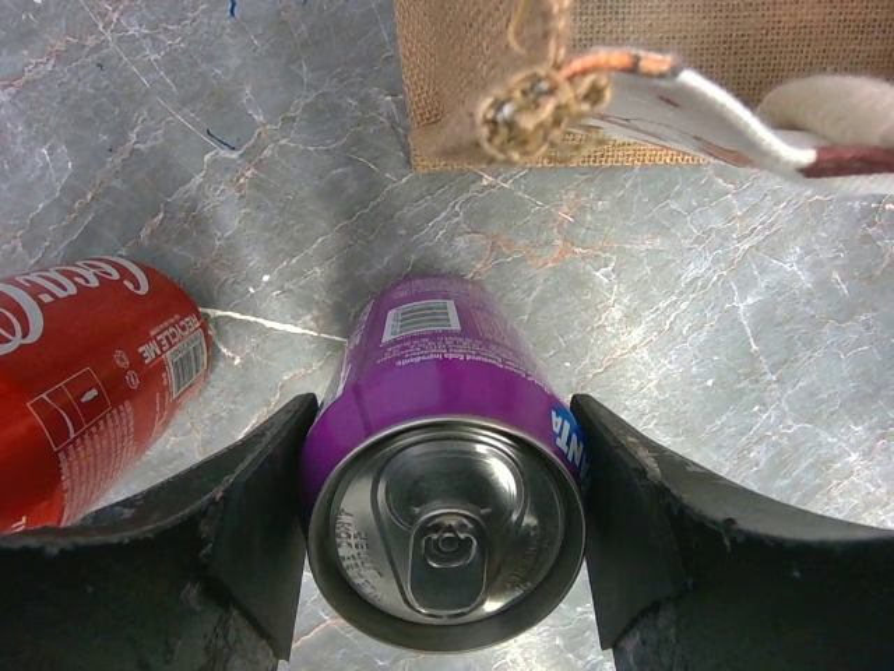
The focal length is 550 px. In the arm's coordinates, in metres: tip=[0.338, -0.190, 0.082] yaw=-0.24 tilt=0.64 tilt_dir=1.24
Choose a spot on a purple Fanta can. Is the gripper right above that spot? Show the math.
Purple Fanta can: pixel (444, 467)
Spot straight below the gripper: (446, 404)
Offset right in the image ~ -0.004 m
Offset up in the image ~ 0.006 m, ignoring height (the point only appears below the landing spot because of the viewpoint)
Image right, in the arm's axes = (cos(yaw), sin(yaw)) = (cos(-0.24), sin(-0.24)) = (0.971, -0.238)
Image up, in the arm's axes = (-sin(yaw), cos(yaw)) = (0.238, 0.971)
Move = offset right * image right + offset up * image up = -0.004 * (0.971, -0.238) + 0.006 * (0.238, 0.971) = (-0.002, 0.007) m
Target = tip + move = (0.338, -0.190) + (-0.002, 0.007) = (0.336, -0.183) m
Distance to move = sqrt((-0.002)**2 + 0.007**2) = 0.007 m
Lined up (within 0.02 m)? 0.007 < 0.02, so yes
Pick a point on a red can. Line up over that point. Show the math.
Red can: pixel (104, 341)
Spot straight below the gripper: (446, 404)
Offset right in the image ~ -0.089 m
Offset up in the image ~ 0.018 m
Image right, in the arm's axes = (cos(yaw), sin(yaw)) = (cos(-0.24), sin(-0.24)) = (0.971, -0.238)
Image up, in the arm's axes = (-sin(yaw), cos(yaw)) = (0.238, 0.971)
Move = offset right * image right + offset up * image up = -0.089 * (0.971, -0.238) + 0.018 * (0.238, 0.971) = (-0.082, 0.039) m
Target = tip + move = (0.338, -0.190) + (-0.082, 0.039) = (0.256, -0.151) m
Distance to move = sqrt((-0.082)**2 + 0.039**2) = 0.091 m
Already lined up (within 0.02 m)? 0.091 >= 0.02, so no
